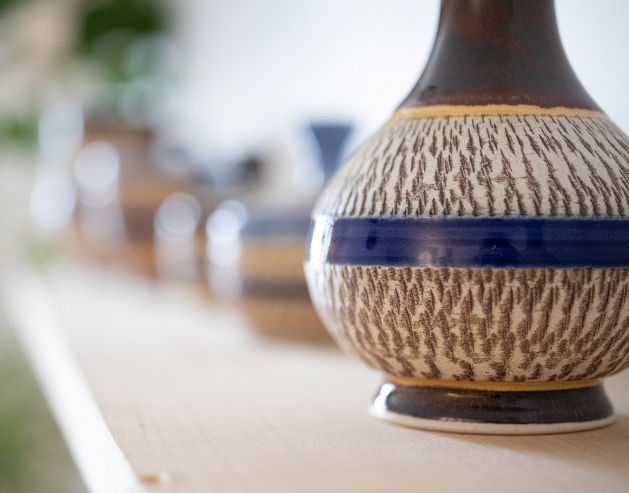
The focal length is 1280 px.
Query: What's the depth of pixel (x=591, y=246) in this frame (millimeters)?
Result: Around 379 millimeters.
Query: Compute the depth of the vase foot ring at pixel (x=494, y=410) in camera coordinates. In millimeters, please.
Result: About 403 millimeters from the camera.
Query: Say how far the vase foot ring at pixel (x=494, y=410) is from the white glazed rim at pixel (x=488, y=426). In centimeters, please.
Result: Close to 0.6 centimeters.
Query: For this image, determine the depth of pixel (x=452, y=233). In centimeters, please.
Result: Looks like 38.3 centimeters.
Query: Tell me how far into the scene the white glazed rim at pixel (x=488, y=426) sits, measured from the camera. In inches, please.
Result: The white glazed rim at pixel (x=488, y=426) sits about 15.8 inches away.
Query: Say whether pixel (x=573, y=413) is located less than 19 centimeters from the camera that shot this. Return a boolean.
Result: False
